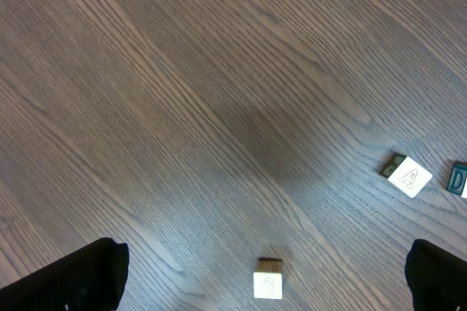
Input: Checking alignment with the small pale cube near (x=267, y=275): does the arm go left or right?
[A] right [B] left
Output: A
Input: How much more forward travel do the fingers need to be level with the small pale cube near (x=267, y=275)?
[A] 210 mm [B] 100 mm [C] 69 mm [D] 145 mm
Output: D
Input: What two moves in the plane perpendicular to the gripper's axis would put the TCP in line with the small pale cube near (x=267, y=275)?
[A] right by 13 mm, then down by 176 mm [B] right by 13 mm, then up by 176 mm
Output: A
